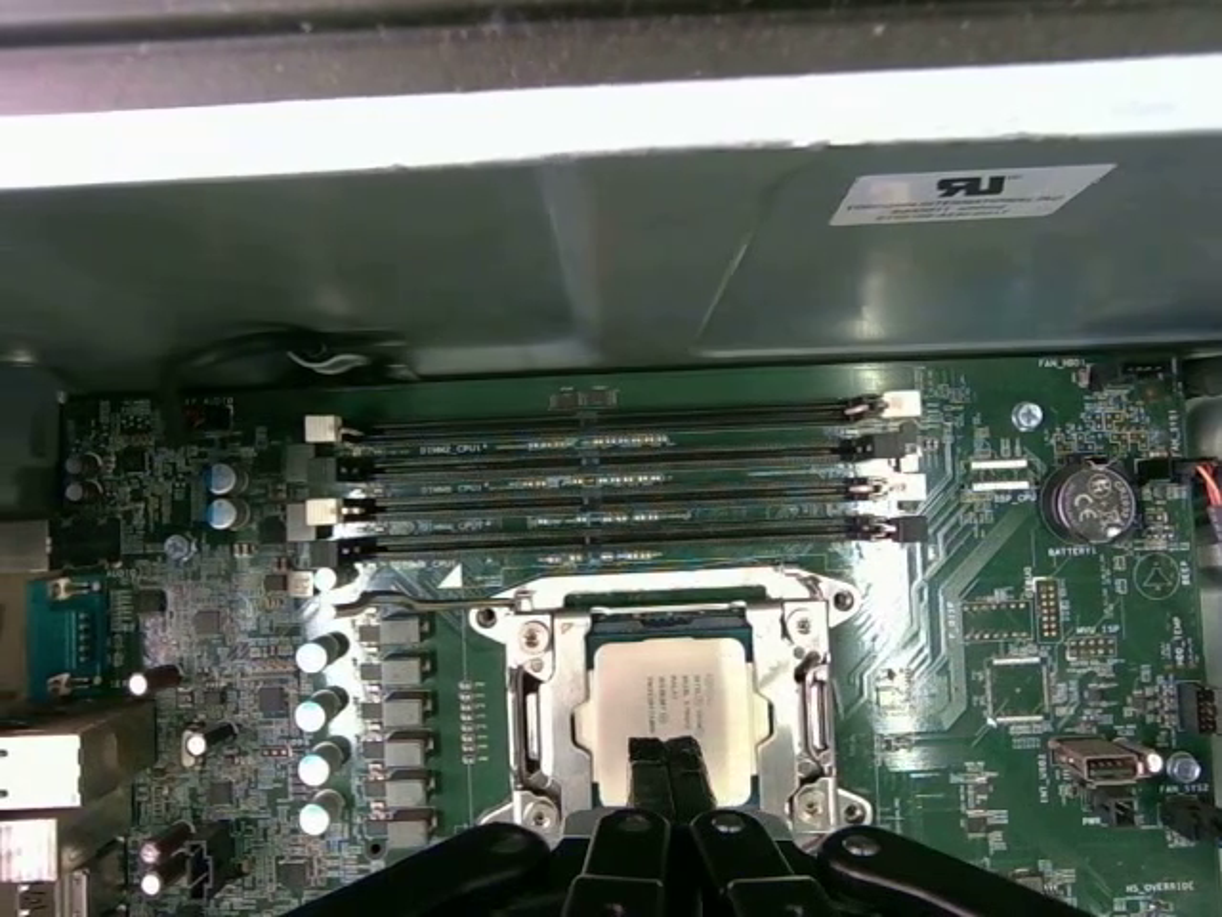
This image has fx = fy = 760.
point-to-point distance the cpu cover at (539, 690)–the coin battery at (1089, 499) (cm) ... 15
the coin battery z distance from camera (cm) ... 19
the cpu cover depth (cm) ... 19
